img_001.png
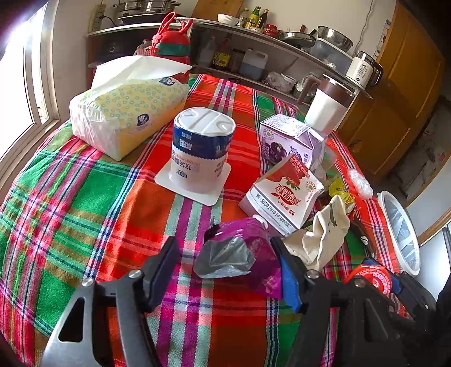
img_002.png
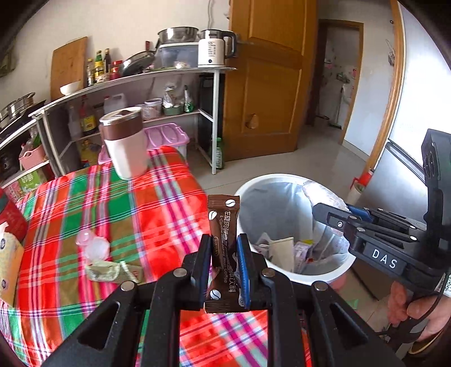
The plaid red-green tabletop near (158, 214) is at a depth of 26 cm.
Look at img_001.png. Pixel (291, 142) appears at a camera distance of 16 cm.
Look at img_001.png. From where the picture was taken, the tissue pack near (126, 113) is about 13 cm away.
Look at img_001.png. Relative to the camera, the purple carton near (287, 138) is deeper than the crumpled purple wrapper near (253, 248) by 7 cm.
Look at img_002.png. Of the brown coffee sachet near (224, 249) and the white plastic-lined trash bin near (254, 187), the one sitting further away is the white plastic-lined trash bin.
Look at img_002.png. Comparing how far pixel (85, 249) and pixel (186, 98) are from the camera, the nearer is pixel (85, 249).
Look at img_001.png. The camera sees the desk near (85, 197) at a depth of 12 cm.
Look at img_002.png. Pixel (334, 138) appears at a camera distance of 218 cm.
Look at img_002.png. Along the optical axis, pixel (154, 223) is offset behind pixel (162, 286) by 18 cm.
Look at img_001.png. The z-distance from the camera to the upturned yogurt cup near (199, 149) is 12 cm.
